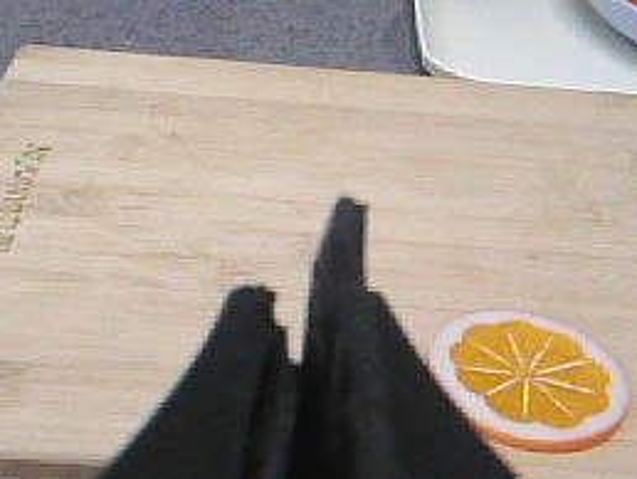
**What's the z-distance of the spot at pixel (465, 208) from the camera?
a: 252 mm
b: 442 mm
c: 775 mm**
b

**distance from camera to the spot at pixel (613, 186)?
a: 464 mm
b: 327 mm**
a

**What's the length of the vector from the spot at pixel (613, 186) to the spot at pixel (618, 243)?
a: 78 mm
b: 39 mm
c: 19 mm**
b

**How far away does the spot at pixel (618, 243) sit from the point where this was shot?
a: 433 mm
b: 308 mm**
a

